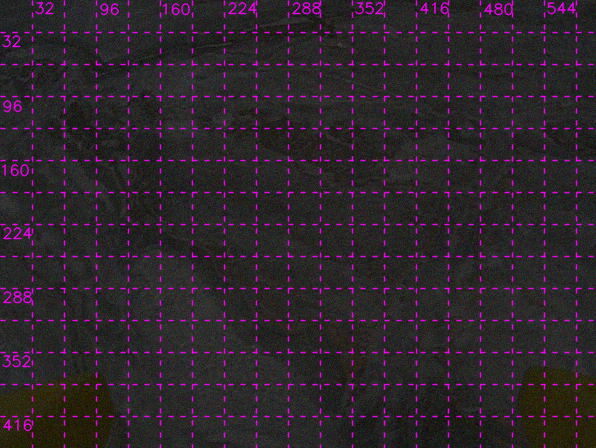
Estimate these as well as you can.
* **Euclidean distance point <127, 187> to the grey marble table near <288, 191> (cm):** 12
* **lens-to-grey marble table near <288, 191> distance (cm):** 27
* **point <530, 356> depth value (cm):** 20
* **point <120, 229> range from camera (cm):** 30
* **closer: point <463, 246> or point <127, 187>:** point <463, 246>
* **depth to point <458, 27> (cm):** 28
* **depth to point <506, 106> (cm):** 25
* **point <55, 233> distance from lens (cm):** 31
